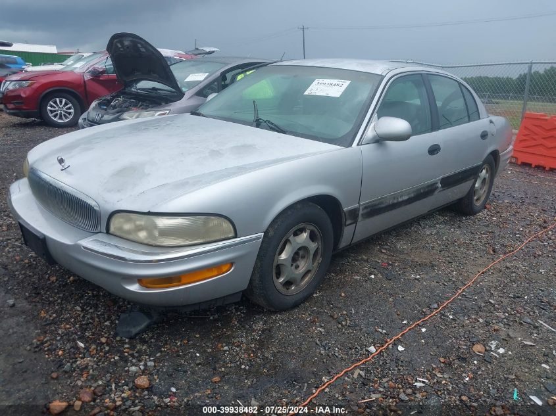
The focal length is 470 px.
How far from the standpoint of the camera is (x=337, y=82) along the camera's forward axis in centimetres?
365

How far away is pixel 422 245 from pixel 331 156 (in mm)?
1691

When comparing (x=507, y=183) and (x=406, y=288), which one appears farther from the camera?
(x=507, y=183)

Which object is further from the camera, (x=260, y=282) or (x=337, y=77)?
(x=337, y=77)

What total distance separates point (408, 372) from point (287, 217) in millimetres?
1087

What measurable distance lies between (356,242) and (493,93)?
733 centimetres

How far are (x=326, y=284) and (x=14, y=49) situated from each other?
142ft

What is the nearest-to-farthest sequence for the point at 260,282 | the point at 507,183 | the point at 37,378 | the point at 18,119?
the point at 37,378, the point at 260,282, the point at 507,183, the point at 18,119

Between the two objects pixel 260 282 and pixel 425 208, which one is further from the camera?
pixel 425 208

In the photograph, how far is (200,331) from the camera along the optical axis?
2787mm

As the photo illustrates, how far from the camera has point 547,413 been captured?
7.74 feet

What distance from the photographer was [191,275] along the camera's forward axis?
241 cm

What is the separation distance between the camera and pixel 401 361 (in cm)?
265

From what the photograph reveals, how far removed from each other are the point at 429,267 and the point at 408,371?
143 cm

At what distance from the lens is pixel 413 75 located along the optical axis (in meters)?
3.98

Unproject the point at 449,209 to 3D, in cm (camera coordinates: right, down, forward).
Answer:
(188, 2, 517)

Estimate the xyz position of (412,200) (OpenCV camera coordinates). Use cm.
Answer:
(109, -6, 381)

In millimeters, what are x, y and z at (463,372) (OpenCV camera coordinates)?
(1024, 911, 2600)

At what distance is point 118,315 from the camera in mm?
2863

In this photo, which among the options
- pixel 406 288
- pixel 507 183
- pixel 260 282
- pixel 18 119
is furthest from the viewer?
pixel 18 119

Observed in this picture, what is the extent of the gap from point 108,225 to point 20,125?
914 cm

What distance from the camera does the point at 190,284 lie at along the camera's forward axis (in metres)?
2.42

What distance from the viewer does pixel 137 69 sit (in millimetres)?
6242
